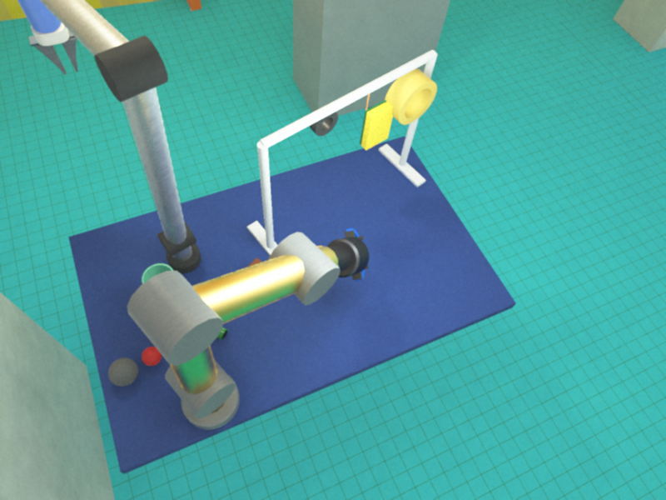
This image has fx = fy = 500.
The depth of the sponge at pixel (376, 124) is 1085 millimetres.
When the ball at pixel (123, 372) and pixel (231, 256) are compared by distance to the camera, the closer is the ball at pixel (123, 372).
Relative to the camera, pixel (156, 261) sits at a depth of 1195 millimetres.
